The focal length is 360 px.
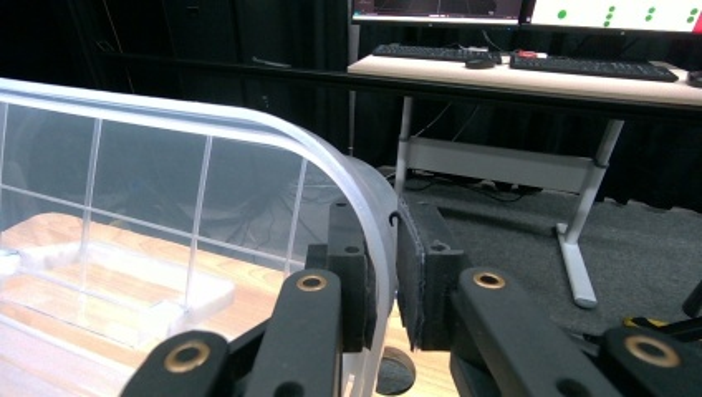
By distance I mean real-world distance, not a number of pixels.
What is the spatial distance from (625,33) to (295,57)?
139.1cm

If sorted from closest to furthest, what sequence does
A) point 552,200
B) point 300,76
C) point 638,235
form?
point 300,76 → point 638,235 → point 552,200

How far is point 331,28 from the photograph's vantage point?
184.2cm

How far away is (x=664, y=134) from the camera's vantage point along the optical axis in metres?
1.65

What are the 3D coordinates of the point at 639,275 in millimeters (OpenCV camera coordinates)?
(1141, 303, 1407)

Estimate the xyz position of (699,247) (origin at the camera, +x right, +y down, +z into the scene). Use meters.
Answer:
(1.529, 0.213, 1.568)

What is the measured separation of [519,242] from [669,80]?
800 mm

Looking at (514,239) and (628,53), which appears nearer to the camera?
(628,53)

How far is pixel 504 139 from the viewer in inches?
71.27

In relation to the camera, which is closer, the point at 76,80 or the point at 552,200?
the point at 76,80

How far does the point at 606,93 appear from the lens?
2.933ft

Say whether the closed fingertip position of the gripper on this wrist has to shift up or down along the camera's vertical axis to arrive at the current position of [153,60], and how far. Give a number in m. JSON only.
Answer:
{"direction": "up", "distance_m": 0.456}

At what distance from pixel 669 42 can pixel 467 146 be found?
2.468 feet

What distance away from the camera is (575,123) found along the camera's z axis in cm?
170.5

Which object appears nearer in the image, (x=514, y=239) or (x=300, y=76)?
(x=300, y=76)

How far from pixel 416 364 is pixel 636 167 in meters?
1.98

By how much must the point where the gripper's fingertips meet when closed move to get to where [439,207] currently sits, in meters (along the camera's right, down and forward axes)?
(0.440, 0.038, 1.697)

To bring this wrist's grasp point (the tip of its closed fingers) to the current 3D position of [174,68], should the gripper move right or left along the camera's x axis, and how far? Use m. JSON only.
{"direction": "left", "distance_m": 0.573}

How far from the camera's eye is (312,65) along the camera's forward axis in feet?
6.34

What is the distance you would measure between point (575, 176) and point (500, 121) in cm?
47.6

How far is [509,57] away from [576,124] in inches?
27.80

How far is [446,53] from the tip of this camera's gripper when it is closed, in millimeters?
1294

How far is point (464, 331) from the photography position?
0.07 meters

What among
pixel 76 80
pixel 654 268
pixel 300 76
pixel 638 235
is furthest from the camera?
pixel 638 235

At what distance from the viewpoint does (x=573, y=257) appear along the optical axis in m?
1.44

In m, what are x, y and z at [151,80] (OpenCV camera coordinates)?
(-0.701, -0.419, 1.262)

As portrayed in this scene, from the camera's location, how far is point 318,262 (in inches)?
3.52
